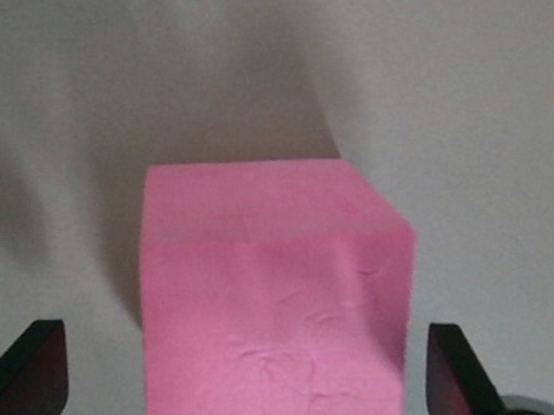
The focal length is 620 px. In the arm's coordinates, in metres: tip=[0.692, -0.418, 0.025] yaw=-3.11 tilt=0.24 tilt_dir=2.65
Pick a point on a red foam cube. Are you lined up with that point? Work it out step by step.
Red foam cube: at (268, 361)
Going straight down, the gripper lands at: (246, 357)
Gap right in the picture ≈ 0.001 m
Gap up in the picture ≈ 0.020 m
Picture right, in the arm's axes = (cos(yaw), sin(yaw)) = (cos(-3.11), sin(-3.11)) = (-1.000, -0.032)
Picture up, in the arm's axes = (-sin(yaw), cos(yaw)) = (0.032, -1.000)
Move = gap right · picture right + gap up · picture up = 0.001 · (-1.000, -0.032) + 0.020 · (0.032, -1.000) = (0.000, -0.020) m
Goal = tip + move = (0.692, -0.418) + (0.000, -0.020) = (0.692, -0.438) m
Distance to move = √(0.000² + (-0.020)²) = 0.02000 m
Lined up (within 0.02 m)? 0.02000 ≥ 0.02, so no
